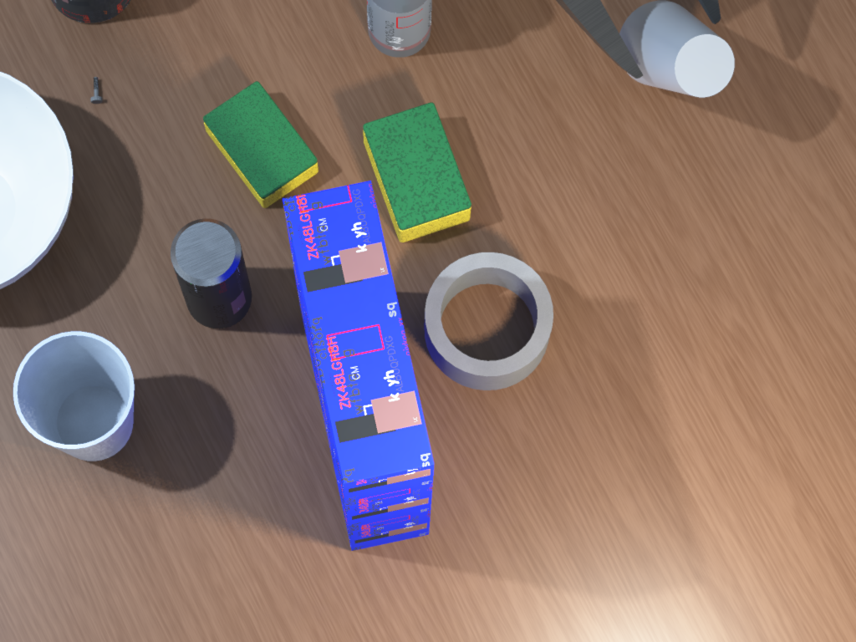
Tell me how far into the scene the cup seen at (76, 394) sits, measured from the camera. Spell it out. -> one hundred eighty centimetres
Tell me how far into the scene the sponge seen at (416, 172) sits, measured from the camera. Spell it out. -> one hundred eighty-one centimetres
Tell me how far into the scene the bolt seen at (96, 96) sits, measured from the camera. Spell it out. -> one hundred eighty-six centimetres
Tell me how far into the scene the point at (705, 88) sits, measured from the camera. Spell it out. -> one hundred seventy-five centimetres
Tell me how far into the scene the point at (760, 611) sits, measured from the camera. Spell it out. -> one hundred seventy-seven centimetres
Tell me how far into the scene the point at (461, 347) sits, measured from the camera. Spell it out. -> one hundred eighty-two centimetres
